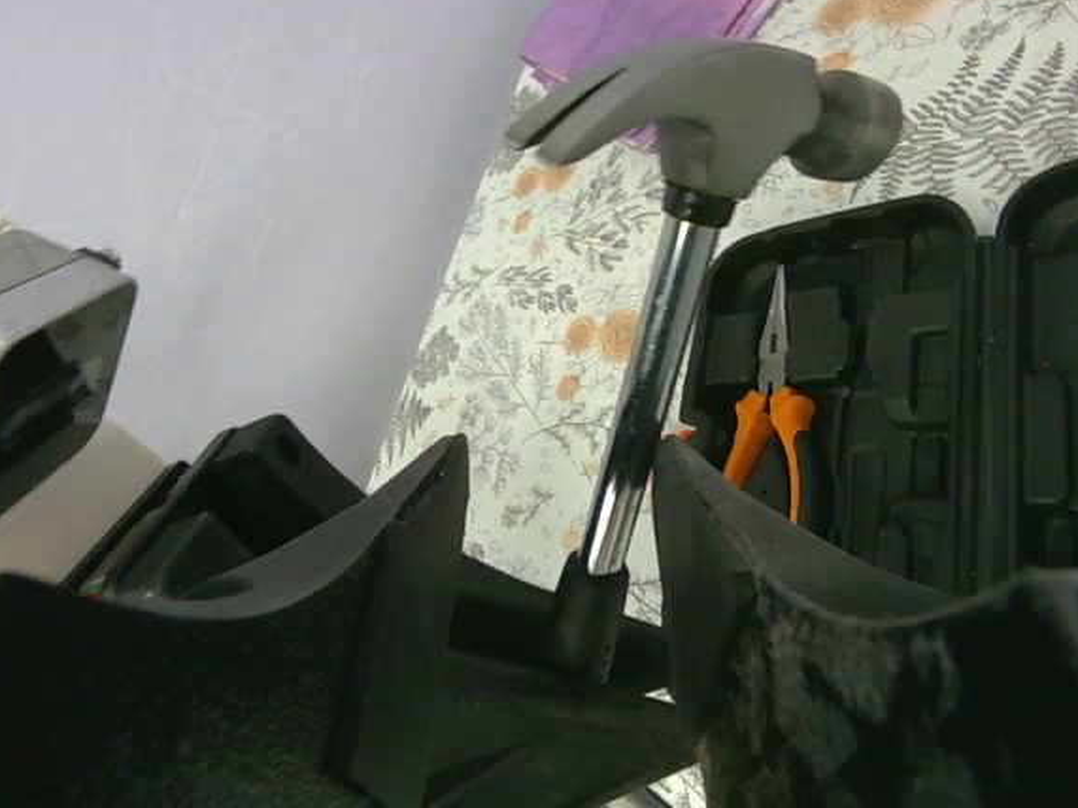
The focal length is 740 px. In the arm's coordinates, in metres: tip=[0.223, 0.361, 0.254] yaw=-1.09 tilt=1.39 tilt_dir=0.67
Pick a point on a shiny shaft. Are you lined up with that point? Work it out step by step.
Shiny shaft: at (640, 393)
Going straight down, the gripper lands at: (977, 583)
Offset right in the picture ≈ 0.020 m, ignoring height (the point only appears left of the landing spot because of the viewpoint)
Offset up in the picture ≈ 0.009 m
Picture right, in the arm's axes = (cos(yaw), sin(yaw)) = (cos(-1.09), sin(-1.09)) = (0.462, -0.887)
Picture up, in the arm's axes = (-sin(yaw), cos(yaw)) = (0.887, 0.462)
Move = offset right * picture right + offset up * picture up = 0.020 * (0.462, -0.887) + 0.009 * (0.887, 0.462) = (0.017, -0.014) m
Goal = tip + move = (0.223, 0.361) + (0.017, -0.014) = (0.240, 0.347) m
Length of the move = sqrt(0.017^2 + (-0.014)^2) = 0.022 m
Lined up (within 0.02 m)? 0.022 >= 0.02, so no
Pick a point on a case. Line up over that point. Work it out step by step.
Case: at (933, 393)
Going straight down, the gripper lands at: (977, 583)
Offset right in the picture ≈ 0.006 m, ignoring height (the point only appears left of the landing spot because of the viewpoint)
Offset up in the picture ≈ 0.078 m
Picture right, in the arm's axes = (cos(yaw), sin(yaw)) = (cos(-1.09), sin(-1.09)) = (0.462, -0.887)
Picture up, in the arm's axes = (-sin(yaw), cos(yaw)) = (0.887, 0.462)
Move = offset right * picture right + offset up * picture up = 0.006 * (0.462, -0.887) + 0.078 * (0.887, 0.462) = (0.072, 0.031) m
Goal = tip + move = (0.223, 0.361) + (0.072, 0.031) = (0.295, 0.392) m
Length of the move = sqrt(0.072^2 + 0.031^2) = 0.078 m
Lined up before the move (within 0.02 m)? 0.078 >= 0.02, so no
